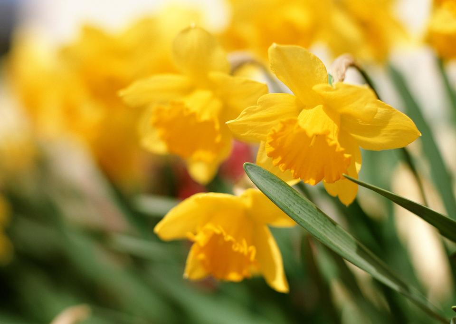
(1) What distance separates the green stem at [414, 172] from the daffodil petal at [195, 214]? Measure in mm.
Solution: Best guess: 110 millimetres.
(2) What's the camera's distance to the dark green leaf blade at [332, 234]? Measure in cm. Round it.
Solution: I'd say 27 centimetres.
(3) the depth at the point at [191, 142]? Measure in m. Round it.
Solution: Maybe 0.35 metres.
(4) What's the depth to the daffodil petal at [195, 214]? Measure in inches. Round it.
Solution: 13 inches.
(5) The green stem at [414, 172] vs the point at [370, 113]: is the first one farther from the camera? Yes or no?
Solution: yes
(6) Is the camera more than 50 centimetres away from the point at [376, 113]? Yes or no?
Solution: no
